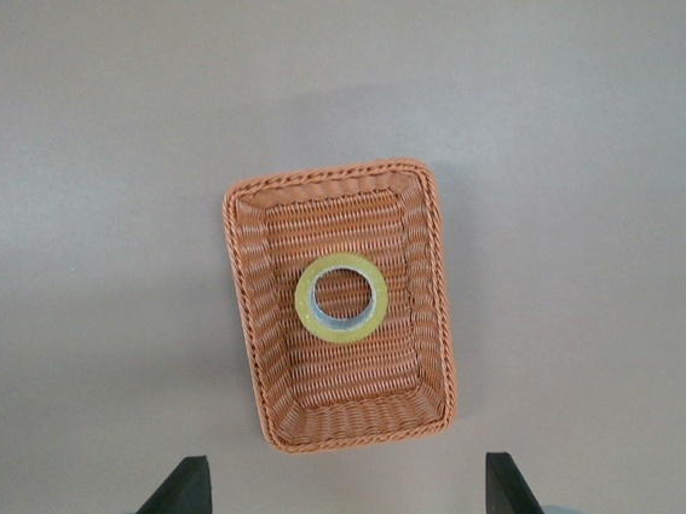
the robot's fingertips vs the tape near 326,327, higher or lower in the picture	lower
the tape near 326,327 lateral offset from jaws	left: 2.0 inches
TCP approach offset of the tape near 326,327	16.3 inches
